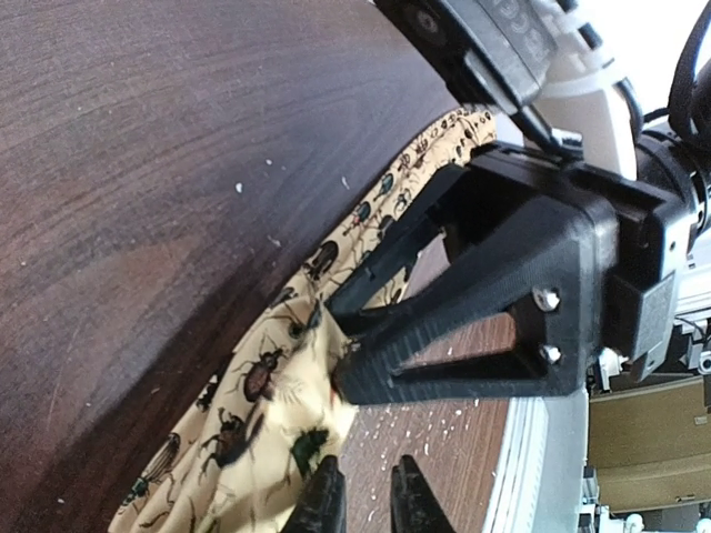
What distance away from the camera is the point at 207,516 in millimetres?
78

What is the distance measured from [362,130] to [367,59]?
0.08 metres

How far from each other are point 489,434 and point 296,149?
9.65 inches

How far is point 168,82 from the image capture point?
0.367ft

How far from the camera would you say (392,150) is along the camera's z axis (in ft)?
0.78

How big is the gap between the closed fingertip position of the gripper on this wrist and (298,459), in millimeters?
20

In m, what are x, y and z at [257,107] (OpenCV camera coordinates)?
(-0.047, -0.074, 0.147)

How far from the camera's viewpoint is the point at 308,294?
0.14 m

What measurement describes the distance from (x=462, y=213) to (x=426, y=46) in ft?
0.20

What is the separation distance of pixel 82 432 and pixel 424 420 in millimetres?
168

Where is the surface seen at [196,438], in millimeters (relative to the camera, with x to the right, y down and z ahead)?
(-48, 46, 92)

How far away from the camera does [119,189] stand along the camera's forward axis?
0.308 ft

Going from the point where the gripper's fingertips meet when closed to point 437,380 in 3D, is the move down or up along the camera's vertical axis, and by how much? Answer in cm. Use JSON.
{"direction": "up", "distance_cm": 2.2}

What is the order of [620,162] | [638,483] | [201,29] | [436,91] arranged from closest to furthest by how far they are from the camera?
[620,162], [201,29], [436,91], [638,483]

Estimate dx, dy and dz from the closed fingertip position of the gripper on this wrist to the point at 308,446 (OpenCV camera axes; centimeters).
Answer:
(-1.7, -0.6, 0.3)

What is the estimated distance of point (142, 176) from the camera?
0.10m

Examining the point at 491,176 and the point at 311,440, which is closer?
the point at 311,440

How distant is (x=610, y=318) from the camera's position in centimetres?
9.3

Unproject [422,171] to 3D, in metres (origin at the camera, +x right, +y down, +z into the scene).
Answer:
(0.039, -0.072, 0.244)

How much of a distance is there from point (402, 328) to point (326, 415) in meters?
0.03

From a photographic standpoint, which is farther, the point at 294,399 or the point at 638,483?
the point at 638,483

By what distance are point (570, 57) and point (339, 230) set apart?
0.385 ft

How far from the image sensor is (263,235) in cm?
13.7

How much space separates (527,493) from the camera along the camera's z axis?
307 mm

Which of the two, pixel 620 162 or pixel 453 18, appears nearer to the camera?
pixel 453 18

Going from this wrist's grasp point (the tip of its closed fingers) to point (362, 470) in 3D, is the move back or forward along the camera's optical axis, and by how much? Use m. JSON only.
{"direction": "forward", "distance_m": 0.056}

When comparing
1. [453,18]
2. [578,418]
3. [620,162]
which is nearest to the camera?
[453,18]
